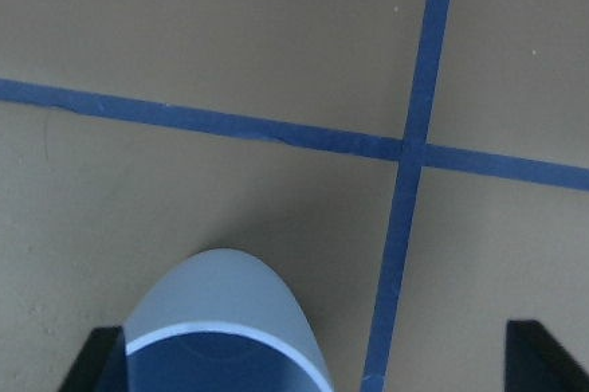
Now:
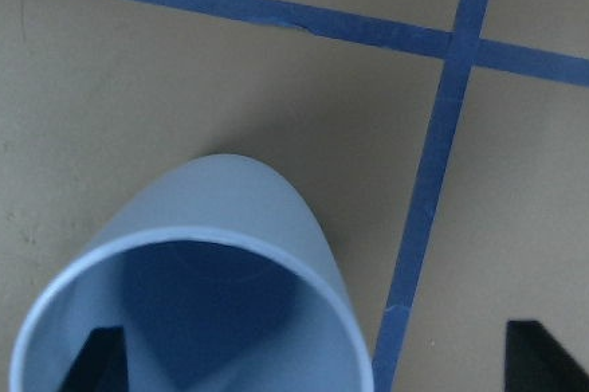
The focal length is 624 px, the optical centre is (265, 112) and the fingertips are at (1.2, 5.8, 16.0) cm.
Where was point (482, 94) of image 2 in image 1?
[432, 189]
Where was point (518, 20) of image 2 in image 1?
[457, 128]
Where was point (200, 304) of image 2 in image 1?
[202, 383]
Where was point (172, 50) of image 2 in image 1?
[172, 163]
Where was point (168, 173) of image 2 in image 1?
[171, 269]
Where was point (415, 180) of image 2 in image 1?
[381, 264]
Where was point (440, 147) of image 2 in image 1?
[400, 235]
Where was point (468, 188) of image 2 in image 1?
[426, 269]
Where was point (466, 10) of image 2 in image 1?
[413, 121]
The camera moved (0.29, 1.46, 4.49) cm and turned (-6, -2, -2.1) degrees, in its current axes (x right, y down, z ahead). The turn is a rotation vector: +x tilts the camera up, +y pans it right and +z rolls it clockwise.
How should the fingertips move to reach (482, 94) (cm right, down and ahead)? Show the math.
In image 1: (432, 189)
Lens distortion: small
With the camera's turn undone = (432, 189) rotated by (6, 2, 2.1) degrees = (452, 130)
Parallax in y = 130 - 94 = 36 px
Pixels from centre = 130 - 112 = 18 px
Depth = (focal length × move down - pixels from centre × move ahead) / parallax = (624 × 1.46 - 18 × 4.49) / 36 = (911.04 - 80.82) / 36 = 830.22 / 36 = 23.1 cm
Right of the camera = (x - centre x) × depth / focal length = (482 - 265) × 23.1 / 624 = 8.0 cm
Down from the camera = (y - centre y) × depth / focal length = (94 - 112) × 23.1 / 624 = -0.7 cm
Offset = (right, down, depth) - fingertips = (8.0, -0.7, 23.1) - (1.2, 5.8, 16.0) = (6.8, -6.5, 7.1) cm
If I closed now, would that point be between the fingertips? no
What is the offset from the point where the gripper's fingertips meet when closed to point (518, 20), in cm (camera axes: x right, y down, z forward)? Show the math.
In image 1: (457, 128)
Lens distortion: small
With the camera's turn undone = (457, 128) rotated by (6, 2, 2.1) degrees = (482, 70)
Parallax in y = 70 - 20 = 50 px
Pixels from centre = 70 - 112 = -42 px
Depth = (focal length × move down - pixels from centre × move ahead) / parallax = (624 × 1.46 - (-42) × 4.49) / 50 = (911.04 - (-188.58)) / 50 = 1099.62 / 50 = 22.0 cm
Right of the camera = (x - centre x) × depth / focal length = (518 - 265) × 22.0 / 624 = 8.9 cm
Down from the camera = (y - centre y) × depth / focal length = (20 - 112) × 22.0 / 624 = -3.2 cm
Offset = (right, down, depth) - fingertips = (8.9, -3.2, 22.0) - (1.2, 5.8, 16.0) = (7.7, -9.0, 6.0) cm
If I closed now, would that point be between the fingertips? no
